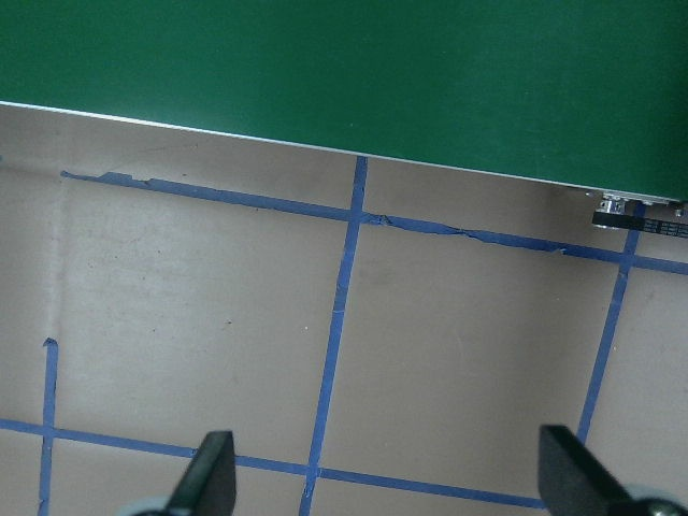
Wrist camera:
Of point x=188, y=330 and point x=616, y=63, the one nearer the lens is point x=616, y=63.
Point x=118, y=463 has a depth from the camera of 47 cm.
Measured in 3D, the distance from point x=616, y=63 to point x=460, y=31 is 11 cm.
From the viewpoint of this photo, point x=16, y=45 is 34 cm away.
The photo places point x=96, y=198 at a depth of 43 cm.
Between point x=460, y=31 and point x=381, y=182, the one lying at greater depth is point x=381, y=182.
As the crow flies, point x=16, y=45 to point x=96, y=198 is 13 cm.
